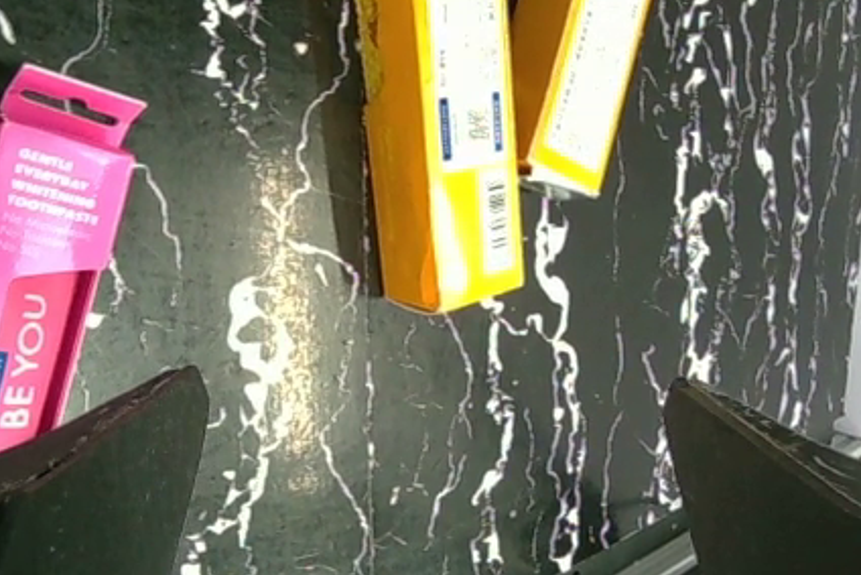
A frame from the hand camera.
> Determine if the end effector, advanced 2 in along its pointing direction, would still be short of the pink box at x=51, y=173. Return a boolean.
True
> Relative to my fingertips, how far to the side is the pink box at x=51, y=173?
It's 4.4 in left.
